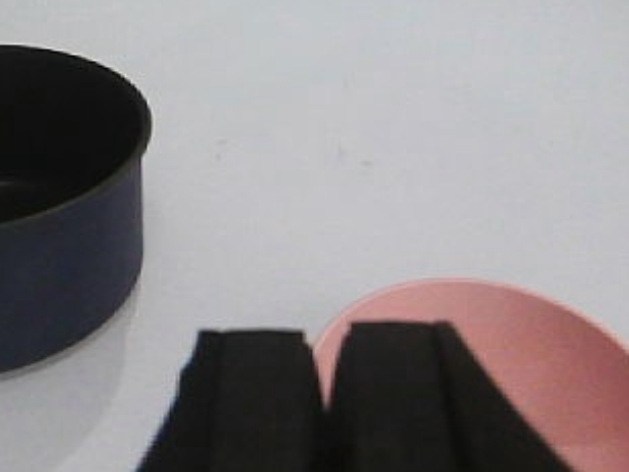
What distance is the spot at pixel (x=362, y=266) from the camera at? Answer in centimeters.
roughly 53.8 cm
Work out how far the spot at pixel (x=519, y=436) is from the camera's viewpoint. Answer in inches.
roughly 3.5 in
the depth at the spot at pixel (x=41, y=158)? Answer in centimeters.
roughly 55.4 cm
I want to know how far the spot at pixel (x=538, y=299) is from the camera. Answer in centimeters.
roughly 42.9 cm
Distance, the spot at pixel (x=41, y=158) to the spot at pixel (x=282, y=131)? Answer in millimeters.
roughly 161 mm
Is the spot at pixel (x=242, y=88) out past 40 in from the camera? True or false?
false
